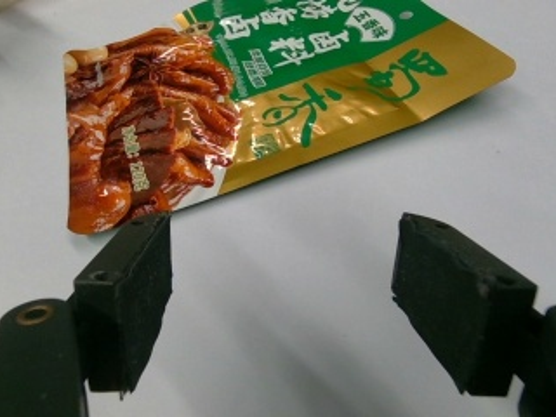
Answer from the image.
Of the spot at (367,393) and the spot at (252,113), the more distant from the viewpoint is the spot at (252,113).
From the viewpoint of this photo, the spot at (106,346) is 6.7 centimetres away.
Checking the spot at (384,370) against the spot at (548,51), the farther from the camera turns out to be the spot at (548,51).
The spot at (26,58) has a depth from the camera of 27.7 centimetres.
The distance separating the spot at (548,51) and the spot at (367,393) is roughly 21.8 centimetres.
